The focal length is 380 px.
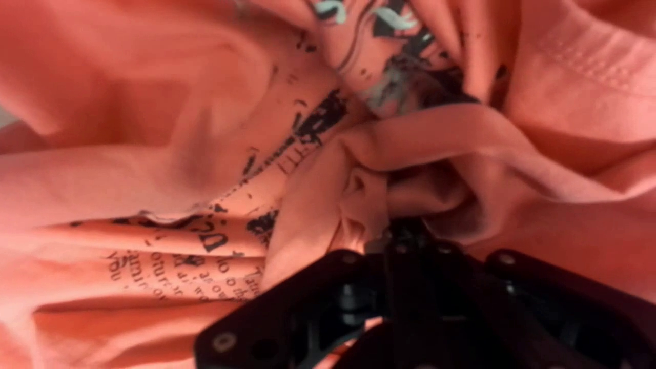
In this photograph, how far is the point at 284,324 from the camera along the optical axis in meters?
0.093

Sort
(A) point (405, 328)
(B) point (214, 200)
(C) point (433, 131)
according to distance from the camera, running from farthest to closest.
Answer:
1. (B) point (214, 200)
2. (C) point (433, 131)
3. (A) point (405, 328)

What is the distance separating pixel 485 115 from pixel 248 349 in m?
0.103

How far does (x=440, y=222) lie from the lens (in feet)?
0.506

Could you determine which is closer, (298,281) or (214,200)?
(298,281)

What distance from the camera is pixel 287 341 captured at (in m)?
0.090

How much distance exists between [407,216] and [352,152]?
3.5cm

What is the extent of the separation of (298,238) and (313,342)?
0.056 m

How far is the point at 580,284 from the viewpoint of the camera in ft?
0.348

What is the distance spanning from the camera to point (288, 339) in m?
0.091

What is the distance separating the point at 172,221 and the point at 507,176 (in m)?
0.137

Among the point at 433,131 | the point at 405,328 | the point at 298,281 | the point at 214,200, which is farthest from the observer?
the point at 214,200

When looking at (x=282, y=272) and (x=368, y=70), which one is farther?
(x=282, y=272)

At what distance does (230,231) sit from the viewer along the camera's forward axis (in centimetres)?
16.9

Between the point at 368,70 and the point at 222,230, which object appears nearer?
the point at 368,70

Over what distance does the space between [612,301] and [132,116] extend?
0.171m

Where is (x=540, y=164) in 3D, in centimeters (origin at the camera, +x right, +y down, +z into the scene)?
(7.0, -0.7, 12.5)

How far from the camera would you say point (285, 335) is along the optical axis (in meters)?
0.091

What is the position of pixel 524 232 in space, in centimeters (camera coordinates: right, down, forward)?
(7.7, 1.8, 14.9)

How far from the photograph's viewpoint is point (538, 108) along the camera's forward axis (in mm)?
127

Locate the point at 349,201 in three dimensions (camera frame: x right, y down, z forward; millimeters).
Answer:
(8, 6, 149)

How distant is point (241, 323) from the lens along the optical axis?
0.302ft

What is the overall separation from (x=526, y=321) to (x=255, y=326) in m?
0.063
